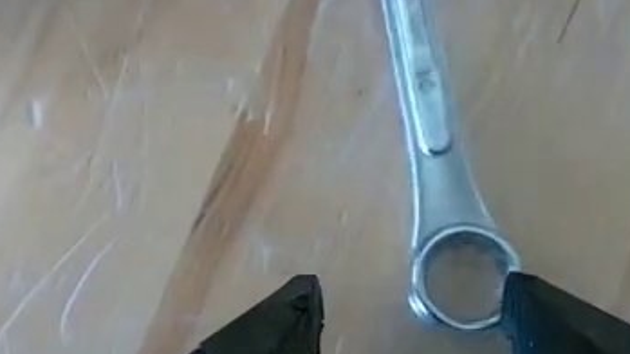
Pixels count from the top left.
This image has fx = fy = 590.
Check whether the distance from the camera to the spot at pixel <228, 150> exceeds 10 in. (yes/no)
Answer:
No
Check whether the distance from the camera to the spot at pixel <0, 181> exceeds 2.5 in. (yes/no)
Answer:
Yes
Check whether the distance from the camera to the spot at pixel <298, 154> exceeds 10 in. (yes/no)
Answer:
No
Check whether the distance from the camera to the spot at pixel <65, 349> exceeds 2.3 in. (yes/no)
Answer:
Yes
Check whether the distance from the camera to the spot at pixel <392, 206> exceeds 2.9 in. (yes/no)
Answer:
Yes
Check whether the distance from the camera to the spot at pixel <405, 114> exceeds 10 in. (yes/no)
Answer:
No
